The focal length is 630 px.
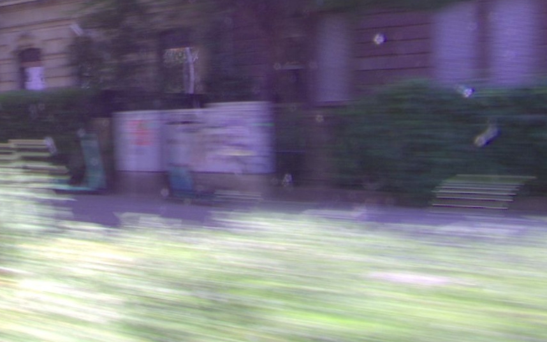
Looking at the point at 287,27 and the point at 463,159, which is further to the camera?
the point at 287,27

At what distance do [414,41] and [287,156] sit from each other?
576 cm

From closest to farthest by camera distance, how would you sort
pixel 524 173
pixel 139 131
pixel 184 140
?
1. pixel 524 173
2. pixel 184 140
3. pixel 139 131

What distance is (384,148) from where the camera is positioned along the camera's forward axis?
30.7 ft

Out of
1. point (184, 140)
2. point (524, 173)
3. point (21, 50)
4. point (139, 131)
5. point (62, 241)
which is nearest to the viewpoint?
point (62, 241)

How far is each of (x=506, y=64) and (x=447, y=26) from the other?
1430 mm

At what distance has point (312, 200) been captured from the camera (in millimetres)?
9666

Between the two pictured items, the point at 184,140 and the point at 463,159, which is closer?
the point at 463,159

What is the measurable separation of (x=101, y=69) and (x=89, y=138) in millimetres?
2440

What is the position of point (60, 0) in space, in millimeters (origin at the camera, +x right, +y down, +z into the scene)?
(-6458, -4999, 18114)

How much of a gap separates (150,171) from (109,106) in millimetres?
1892

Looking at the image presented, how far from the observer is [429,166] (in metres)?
9.08

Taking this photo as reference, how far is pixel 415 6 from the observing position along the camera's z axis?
959cm

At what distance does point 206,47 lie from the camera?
15967 mm

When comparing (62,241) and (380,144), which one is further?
(380,144)

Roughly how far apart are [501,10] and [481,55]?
3.23 ft

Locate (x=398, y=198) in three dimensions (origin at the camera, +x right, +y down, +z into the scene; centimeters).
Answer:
(168, 36, 938)

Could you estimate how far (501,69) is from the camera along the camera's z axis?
14.7 metres

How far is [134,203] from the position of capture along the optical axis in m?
9.95

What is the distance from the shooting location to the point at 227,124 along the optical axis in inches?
383

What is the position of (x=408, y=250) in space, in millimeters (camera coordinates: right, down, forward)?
(1317, 760, 6808)

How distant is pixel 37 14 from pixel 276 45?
11.0 meters

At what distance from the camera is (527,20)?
47.5 ft
